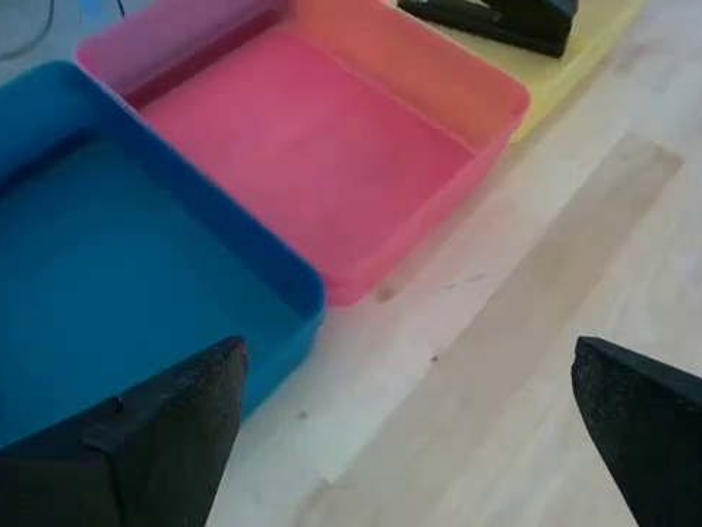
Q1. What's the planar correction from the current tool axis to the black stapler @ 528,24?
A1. Right by 13.1 centimetres / up by 11.5 centimetres.

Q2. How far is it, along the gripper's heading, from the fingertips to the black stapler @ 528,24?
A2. Approx. 35.3 centimetres.

